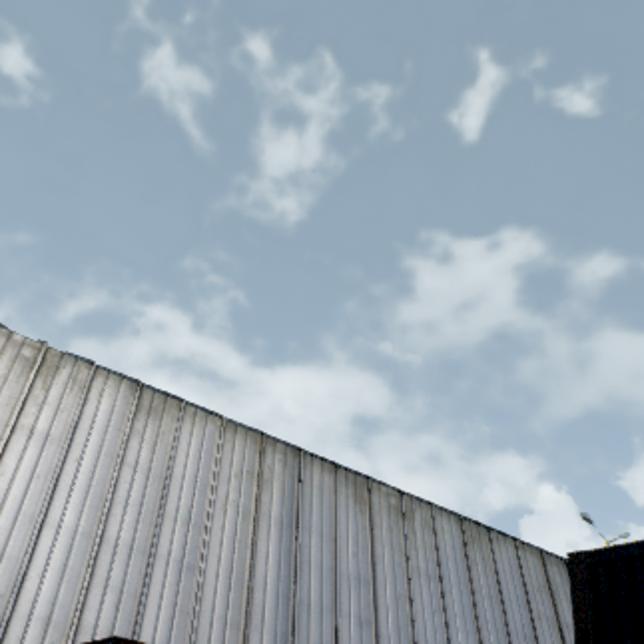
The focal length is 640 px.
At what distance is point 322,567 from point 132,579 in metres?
5.96

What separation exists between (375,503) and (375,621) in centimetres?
415

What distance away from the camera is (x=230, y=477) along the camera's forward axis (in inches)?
737

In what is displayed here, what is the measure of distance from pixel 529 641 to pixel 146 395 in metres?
15.6

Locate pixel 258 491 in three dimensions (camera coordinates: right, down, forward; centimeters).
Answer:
(-197, 523, 1887)

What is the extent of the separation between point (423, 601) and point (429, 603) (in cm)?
26

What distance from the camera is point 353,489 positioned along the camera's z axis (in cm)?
2149

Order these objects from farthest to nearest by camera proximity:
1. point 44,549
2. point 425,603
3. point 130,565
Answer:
point 425,603 > point 130,565 > point 44,549

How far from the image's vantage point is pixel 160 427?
18.4 meters

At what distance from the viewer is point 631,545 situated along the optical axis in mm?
9397

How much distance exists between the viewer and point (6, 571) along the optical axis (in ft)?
44.2

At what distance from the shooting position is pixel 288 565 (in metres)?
18.0

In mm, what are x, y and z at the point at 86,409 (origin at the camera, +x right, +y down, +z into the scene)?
(-6571, 2546, 17291)

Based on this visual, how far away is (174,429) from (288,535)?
4.63m

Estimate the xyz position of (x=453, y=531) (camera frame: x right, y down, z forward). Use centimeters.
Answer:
(477, 783, 2317)

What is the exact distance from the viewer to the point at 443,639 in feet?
64.5

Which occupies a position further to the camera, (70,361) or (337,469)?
(337,469)

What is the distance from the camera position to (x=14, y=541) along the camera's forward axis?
45.9 ft

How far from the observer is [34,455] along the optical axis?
51.1 ft

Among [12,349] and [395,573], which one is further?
[395,573]

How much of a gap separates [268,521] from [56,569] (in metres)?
6.31

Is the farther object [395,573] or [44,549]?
[395,573]

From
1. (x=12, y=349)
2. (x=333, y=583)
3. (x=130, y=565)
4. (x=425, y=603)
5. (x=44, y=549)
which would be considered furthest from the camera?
(x=425, y=603)
